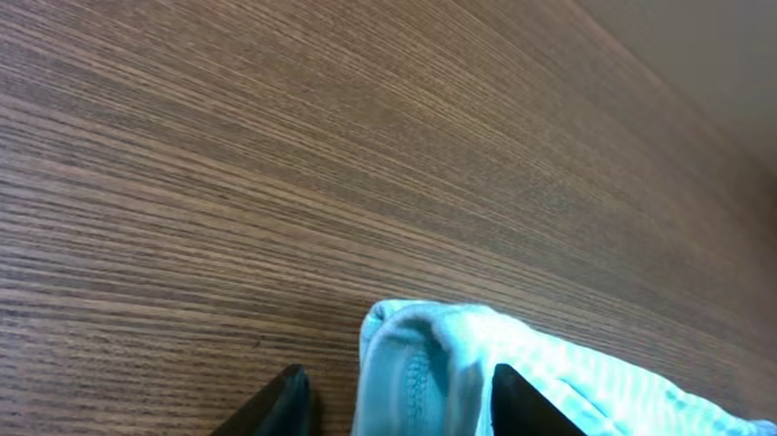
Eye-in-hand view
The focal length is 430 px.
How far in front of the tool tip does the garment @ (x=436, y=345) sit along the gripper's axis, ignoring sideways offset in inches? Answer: roughly 0.7 inches
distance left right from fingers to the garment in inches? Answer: right by 0.4 inches
